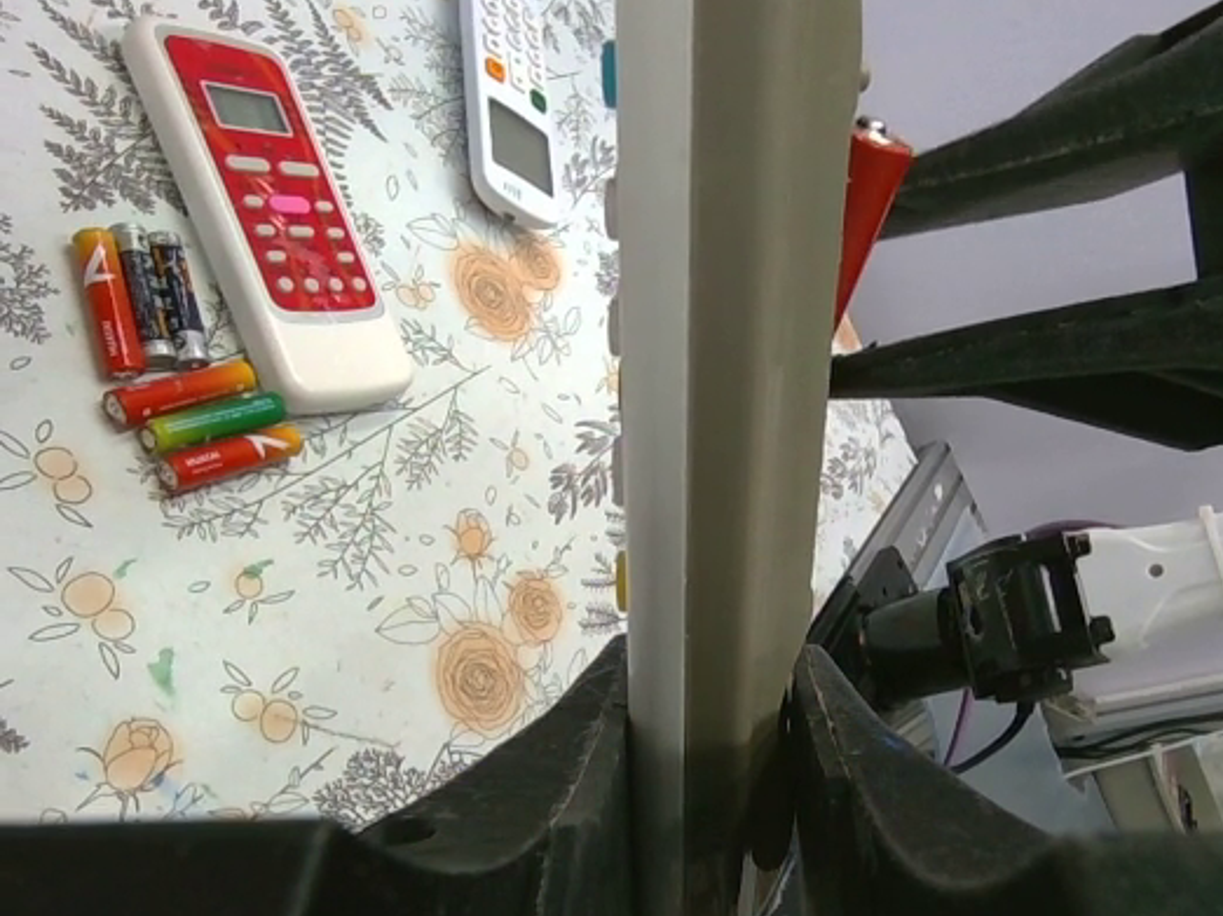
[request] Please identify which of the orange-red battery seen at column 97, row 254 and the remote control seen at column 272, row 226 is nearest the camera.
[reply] The orange-red battery
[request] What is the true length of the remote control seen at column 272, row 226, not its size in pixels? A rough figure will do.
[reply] About 131 millimeters
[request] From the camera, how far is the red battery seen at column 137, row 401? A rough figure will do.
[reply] About 255 millimeters
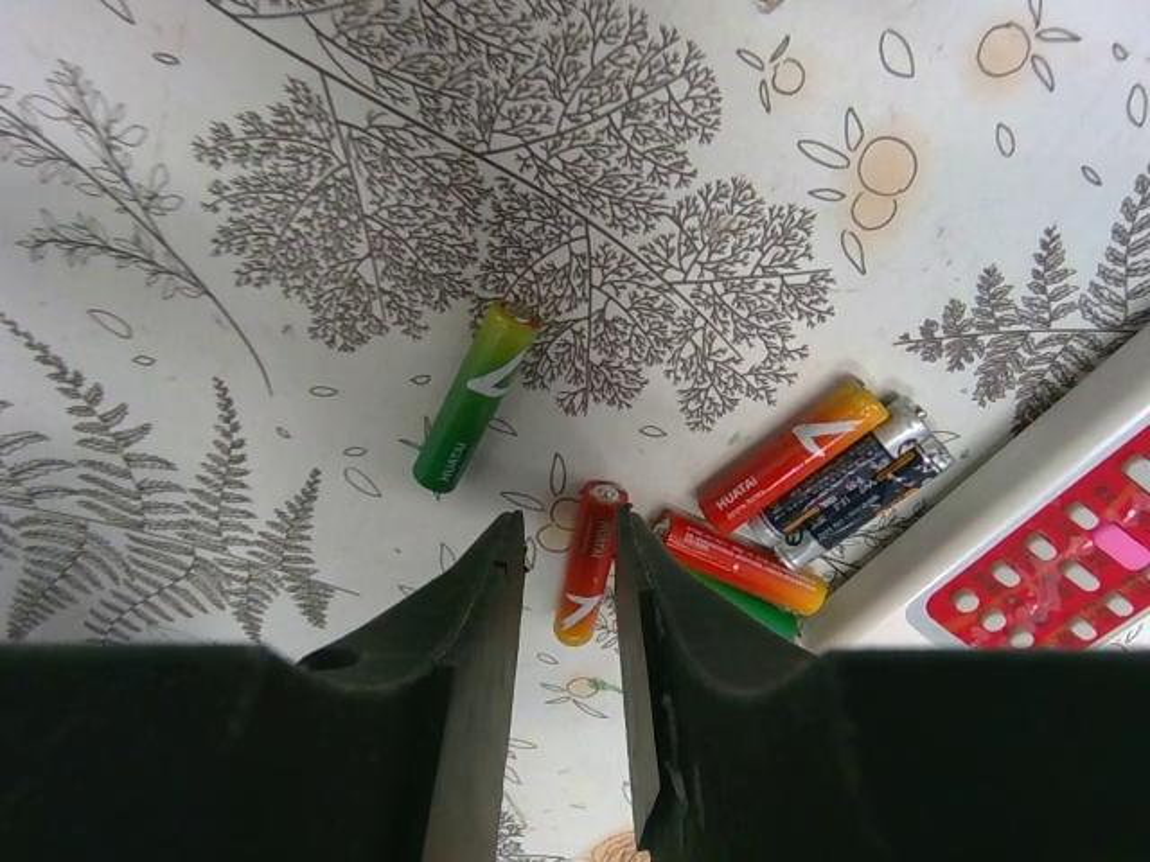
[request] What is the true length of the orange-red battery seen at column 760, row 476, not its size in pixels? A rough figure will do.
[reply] About 42 millimeters
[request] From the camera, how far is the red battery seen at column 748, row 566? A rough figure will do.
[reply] About 160 millimeters
